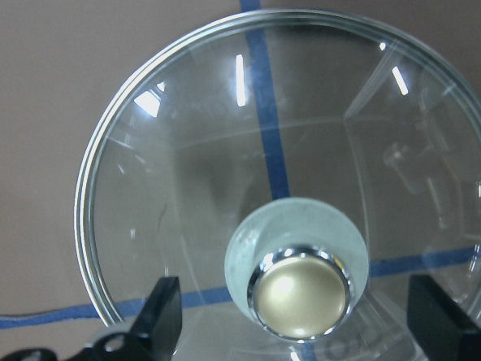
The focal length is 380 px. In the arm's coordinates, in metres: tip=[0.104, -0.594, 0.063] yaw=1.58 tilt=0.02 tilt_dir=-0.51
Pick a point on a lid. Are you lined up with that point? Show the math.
Lid: at (271, 105)
Spot straight below the gripper: (294, 286)
Gap right in the picture ≈ -0.009 m
Gap up in the picture ≈ 0.074 m
Picture right, in the arm's axes = (cos(yaw), sin(yaw)) = (cos(1.58), sin(1.58)) = (-0.009, 1.000)
Picture up, in the arm's axes = (-sin(yaw), cos(yaw)) = (-1.000, -0.009)
Move = gap right × picture right + gap up × picture up = -0.009 × (-0.009, 1.000) + 0.074 × (-1.000, -0.009) = (-0.074, -0.010) m
Goal = tip + move = (0.104, -0.594) + (-0.074, -0.010) = (0.030, -0.604) m
Length of the move = √((-0.074)² + (-0.010)²) = 0.075 m
Lined up (within 0.02 m)? 0.075 ≥ 0.02, so no
